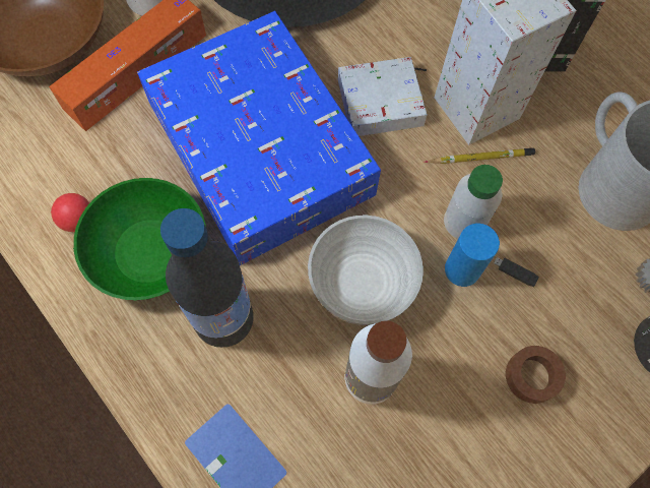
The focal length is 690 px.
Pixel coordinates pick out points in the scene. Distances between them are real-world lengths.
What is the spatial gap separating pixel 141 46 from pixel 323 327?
0.36 m

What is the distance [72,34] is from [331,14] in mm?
303

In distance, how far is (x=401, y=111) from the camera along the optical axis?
748mm

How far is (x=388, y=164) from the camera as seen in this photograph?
75.3cm

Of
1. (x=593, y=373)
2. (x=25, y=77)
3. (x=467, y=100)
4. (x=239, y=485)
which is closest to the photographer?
(x=239, y=485)

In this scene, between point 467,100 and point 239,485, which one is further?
point 467,100

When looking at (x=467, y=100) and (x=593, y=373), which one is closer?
(x=593, y=373)

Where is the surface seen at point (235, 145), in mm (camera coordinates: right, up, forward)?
(-90, 98, 689)

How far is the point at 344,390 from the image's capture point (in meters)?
0.66

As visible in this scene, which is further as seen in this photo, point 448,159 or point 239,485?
point 448,159

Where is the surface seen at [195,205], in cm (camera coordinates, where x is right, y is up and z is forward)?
(-12.9, 3.8, 68.5)

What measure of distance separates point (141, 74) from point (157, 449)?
14.84 inches

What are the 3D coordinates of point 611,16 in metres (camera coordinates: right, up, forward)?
(0.345, 0.273, 0.830)

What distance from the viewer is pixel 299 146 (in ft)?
2.26

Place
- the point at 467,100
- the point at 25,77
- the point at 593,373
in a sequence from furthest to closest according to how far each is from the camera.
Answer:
1. the point at 25,77
2. the point at 467,100
3. the point at 593,373

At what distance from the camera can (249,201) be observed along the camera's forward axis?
2.188ft

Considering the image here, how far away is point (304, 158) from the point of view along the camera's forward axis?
68.5 centimetres

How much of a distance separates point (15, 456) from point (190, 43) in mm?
1136

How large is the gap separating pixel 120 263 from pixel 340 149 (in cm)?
25.2

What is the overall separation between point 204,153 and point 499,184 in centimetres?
28.7

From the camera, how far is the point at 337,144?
69.1 cm

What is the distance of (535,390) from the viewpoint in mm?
646

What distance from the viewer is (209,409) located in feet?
2.15
